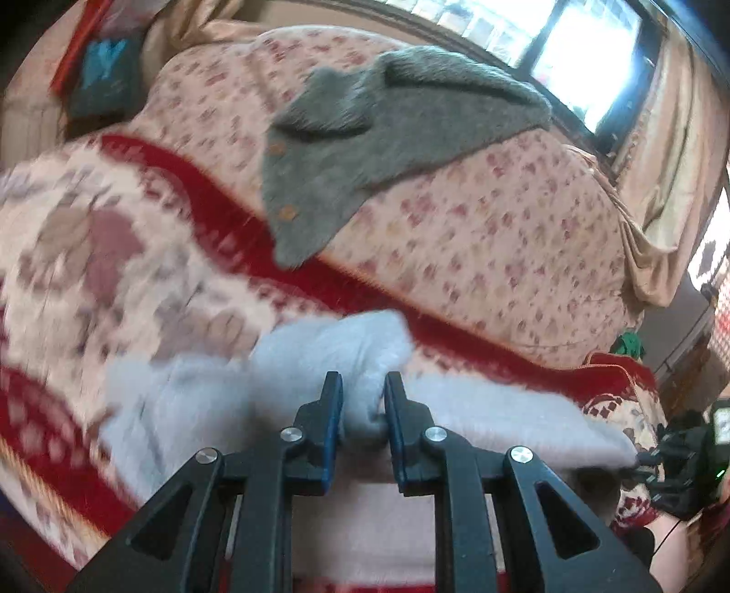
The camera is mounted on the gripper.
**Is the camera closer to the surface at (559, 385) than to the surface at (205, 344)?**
nope

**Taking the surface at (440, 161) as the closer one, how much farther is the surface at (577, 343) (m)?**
0.147 meters

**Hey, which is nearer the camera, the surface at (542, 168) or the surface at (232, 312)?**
the surface at (232, 312)

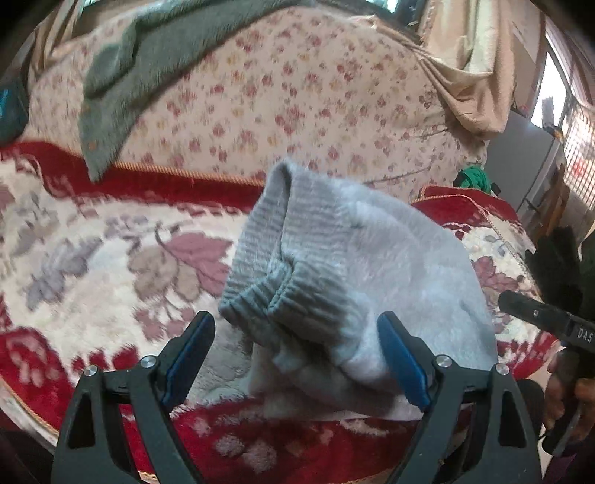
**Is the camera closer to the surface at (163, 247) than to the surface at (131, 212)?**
yep

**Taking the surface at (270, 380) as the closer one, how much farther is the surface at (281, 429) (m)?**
0.027 meters

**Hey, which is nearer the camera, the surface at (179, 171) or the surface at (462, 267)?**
the surface at (462, 267)

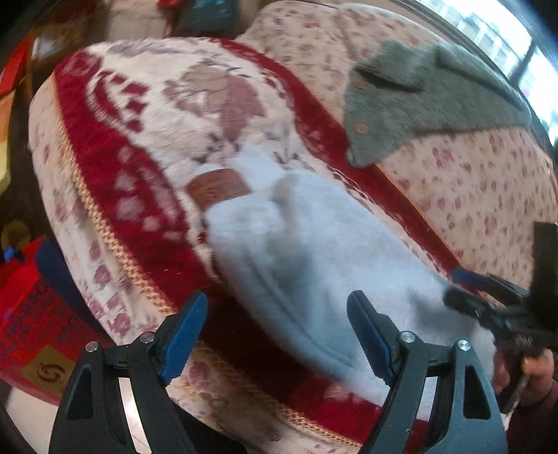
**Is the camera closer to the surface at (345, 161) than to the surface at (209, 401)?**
nope

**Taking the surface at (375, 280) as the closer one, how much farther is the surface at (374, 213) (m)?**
0.171 meters

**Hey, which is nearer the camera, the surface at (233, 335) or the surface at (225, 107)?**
the surface at (233, 335)

